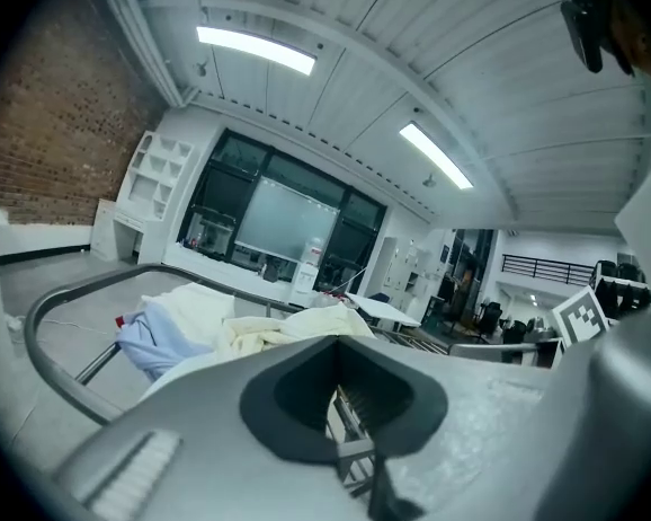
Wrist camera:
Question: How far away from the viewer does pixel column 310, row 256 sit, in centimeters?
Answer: It's roughly 260.9 centimeters from the lens.

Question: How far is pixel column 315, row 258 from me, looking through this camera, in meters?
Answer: Its depth is about 2.646 meters.

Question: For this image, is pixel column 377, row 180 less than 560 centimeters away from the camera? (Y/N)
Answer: Y

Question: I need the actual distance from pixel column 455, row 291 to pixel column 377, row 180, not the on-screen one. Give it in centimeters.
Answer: approx 390.1 centimeters

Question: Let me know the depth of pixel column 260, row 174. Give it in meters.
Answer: The depth is 2.644 meters.

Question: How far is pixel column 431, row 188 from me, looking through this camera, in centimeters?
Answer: 254.8 centimeters.

